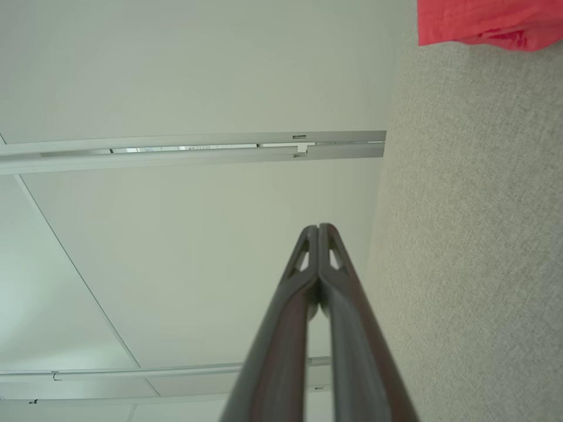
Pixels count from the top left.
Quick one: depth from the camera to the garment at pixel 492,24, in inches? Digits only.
4.8

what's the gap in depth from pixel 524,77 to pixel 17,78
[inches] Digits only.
19.1

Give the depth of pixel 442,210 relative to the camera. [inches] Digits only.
9.2

